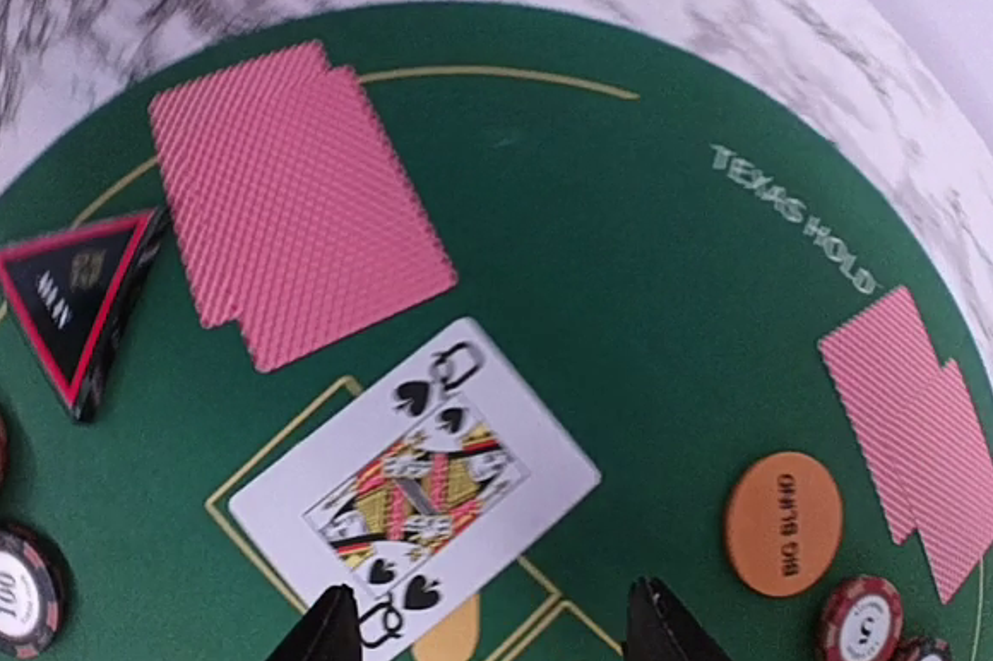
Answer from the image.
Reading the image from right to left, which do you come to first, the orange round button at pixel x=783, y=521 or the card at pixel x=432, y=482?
the orange round button
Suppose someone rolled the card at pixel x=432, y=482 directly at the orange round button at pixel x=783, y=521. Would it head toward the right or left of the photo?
right
